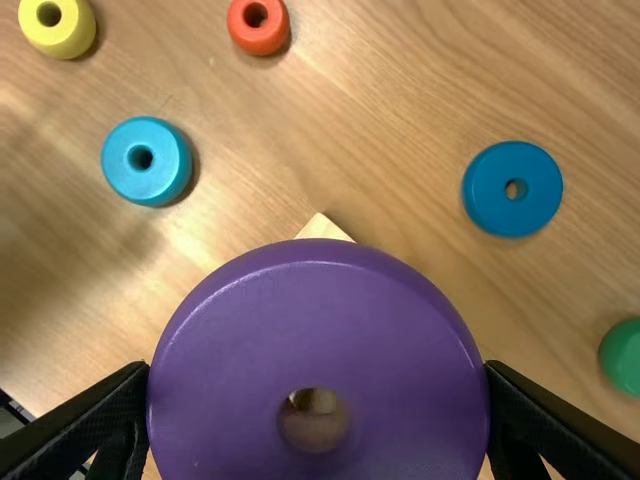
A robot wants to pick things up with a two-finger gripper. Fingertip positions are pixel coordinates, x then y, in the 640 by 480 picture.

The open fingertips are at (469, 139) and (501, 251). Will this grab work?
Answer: Yes

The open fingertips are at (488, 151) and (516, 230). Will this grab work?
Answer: No

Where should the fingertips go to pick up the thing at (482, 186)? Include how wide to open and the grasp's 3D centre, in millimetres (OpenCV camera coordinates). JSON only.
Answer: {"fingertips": [[495, 129], [517, 249]], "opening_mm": 87, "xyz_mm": [139, -38, 278]}

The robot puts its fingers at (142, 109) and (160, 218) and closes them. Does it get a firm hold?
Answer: Yes

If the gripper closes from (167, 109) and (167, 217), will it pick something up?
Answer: Yes

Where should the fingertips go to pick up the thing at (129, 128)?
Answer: [[133, 217], [171, 109]]

